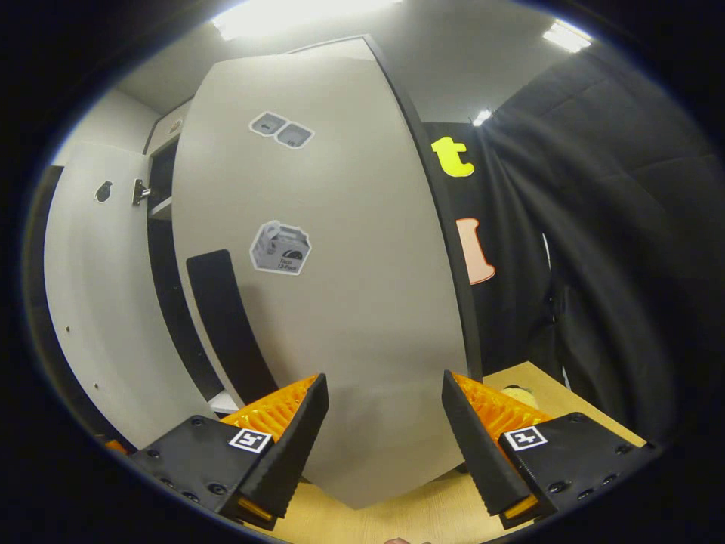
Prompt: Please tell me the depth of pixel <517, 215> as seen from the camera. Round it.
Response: 96 cm

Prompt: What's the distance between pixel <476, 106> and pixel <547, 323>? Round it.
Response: 154 cm

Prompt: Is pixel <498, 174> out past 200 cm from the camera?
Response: no

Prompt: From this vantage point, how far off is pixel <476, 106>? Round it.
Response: 108 cm

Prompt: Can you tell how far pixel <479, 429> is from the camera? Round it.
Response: 7 cm

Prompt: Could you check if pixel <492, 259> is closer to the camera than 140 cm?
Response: yes

